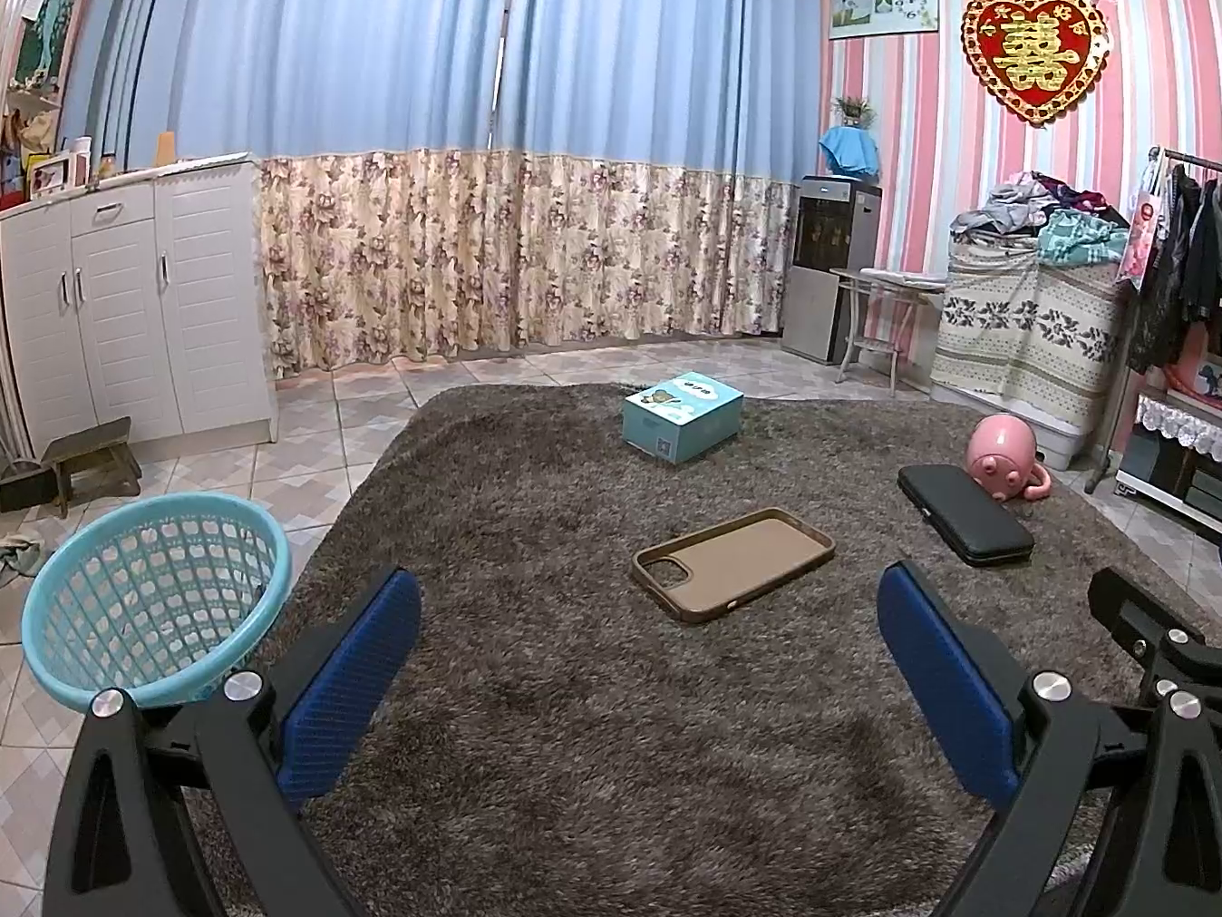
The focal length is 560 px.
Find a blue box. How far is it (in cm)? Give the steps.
Location: (683, 414)
Endpoints: (627, 442), (739, 392)
Span in the image = √((739 - 627)² + (442 - 392)²) = 123 px
True span ≈ 12.5 cm
Depth = focal length · true span / span in the image = 560 · 12.5 / 123 = 56.9 cm
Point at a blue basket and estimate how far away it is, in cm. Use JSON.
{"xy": [189, 595], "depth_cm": 38.1}
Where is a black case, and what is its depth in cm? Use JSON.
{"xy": [980, 530], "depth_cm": 40.7}
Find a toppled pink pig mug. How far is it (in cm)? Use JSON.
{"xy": [1005, 463], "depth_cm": 47.1}
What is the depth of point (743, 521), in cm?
43.5
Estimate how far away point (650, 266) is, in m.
2.818
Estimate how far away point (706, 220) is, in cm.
286.3
